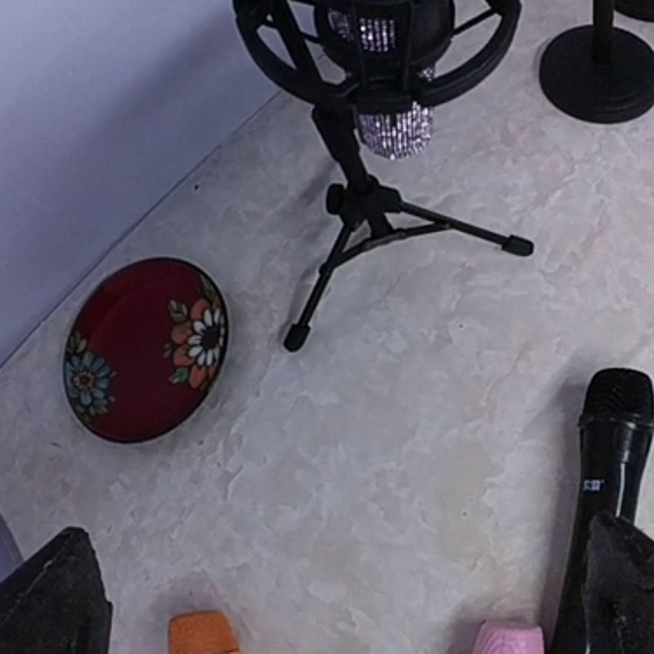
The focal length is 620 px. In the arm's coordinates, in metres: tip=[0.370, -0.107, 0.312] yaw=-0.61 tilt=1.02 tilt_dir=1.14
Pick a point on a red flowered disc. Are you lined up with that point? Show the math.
Red flowered disc: at (147, 342)
Spot straight below the gripper: (484, 573)
Offset right in the picture ~ -0.252 m
Offset up in the picture ~ 0.189 m
Picture right, in the arm's axes = (cos(yaw), sin(yaw)) = (cos(-0.61), sin(-0.61)) = (0.820, -0.573)
Picture up, in the arm's axes = (-sin(yaw), cos(yaw)) = (0.573, 0.820)
Move = offset right * picture right + offset up * picture up = -0.252 * (0.820, -0.573) + 0.189 * (0.573, 0.820) = (-0.098, 0.299) m
Goal = tip + move = (0.370, -0.107) + (-0.098, 0.299) = (0.272, 0.192) m
Distance to move = sqrt((-0.098)**2 + 0.299**2) = 0.315 m
Lined up (within 0.02 m)? 0.315 >= 0.02, so no
